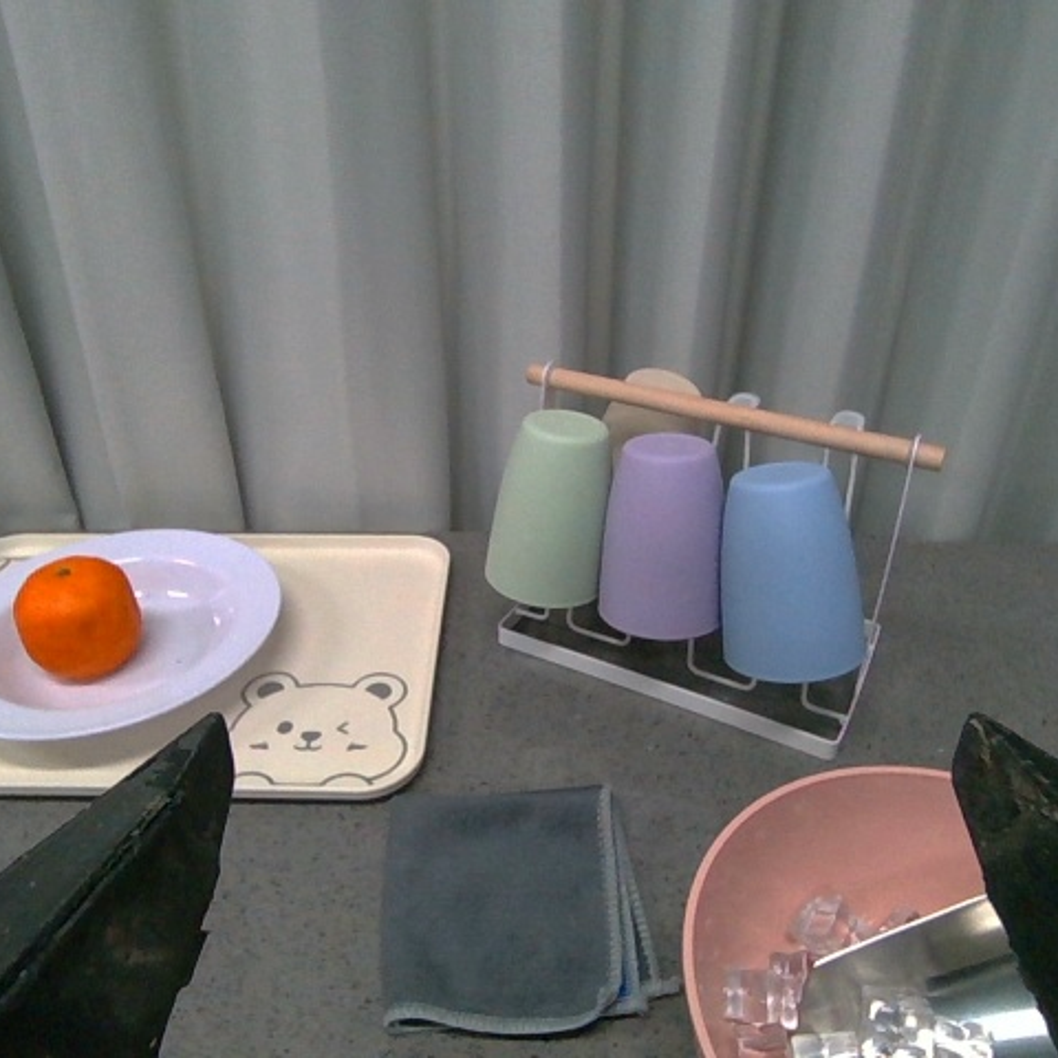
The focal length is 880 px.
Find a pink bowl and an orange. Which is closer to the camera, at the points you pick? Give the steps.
Pink bowl: pixel (871, 836), depth ~ 37.7 cm
Orange: pixel (73, 611), depth ~ 54.2 cm
Compare the depths: 37.7 < 54.2
Closer: pink bowl
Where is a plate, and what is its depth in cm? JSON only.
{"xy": [206, 589], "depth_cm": 66.1}
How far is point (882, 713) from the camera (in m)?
0.552
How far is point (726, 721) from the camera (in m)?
0.541
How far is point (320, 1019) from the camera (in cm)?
38.0
